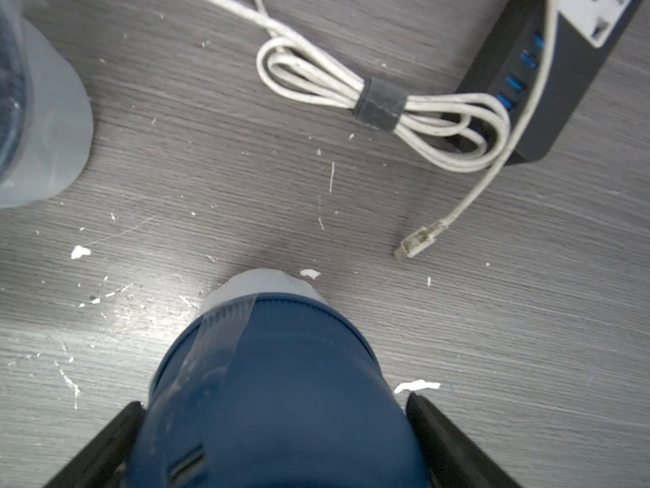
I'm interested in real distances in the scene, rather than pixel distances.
Going straight from the spot at pixel <588, 358> to the spot at pixel <499, 325> covers 3.0 inches.
In this image, the depth of the spot at pixel <2, 463> is roughly 5.8 inches.
A string stretched from the spot at pixel <477, 291> to the spot at pixel <445, 385> would measure 2.6 inches.
The spot at pixel <287, 98> lies at a distance from the spot at pixel <2, 463> of about 10.8 inches.
